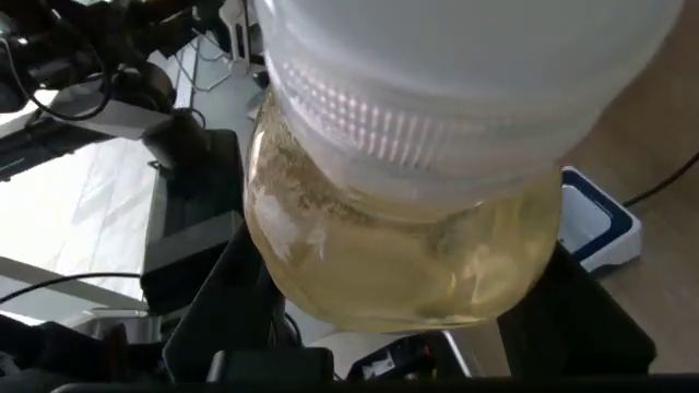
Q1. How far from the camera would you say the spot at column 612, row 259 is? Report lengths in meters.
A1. 0.324

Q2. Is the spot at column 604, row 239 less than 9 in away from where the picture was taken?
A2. No.

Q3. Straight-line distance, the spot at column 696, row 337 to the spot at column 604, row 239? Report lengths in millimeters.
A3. 96

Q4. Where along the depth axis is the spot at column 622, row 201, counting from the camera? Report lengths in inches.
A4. 13.8

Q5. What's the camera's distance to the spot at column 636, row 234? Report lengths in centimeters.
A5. 32.0

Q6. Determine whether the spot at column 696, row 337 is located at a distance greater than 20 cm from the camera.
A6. Yes.

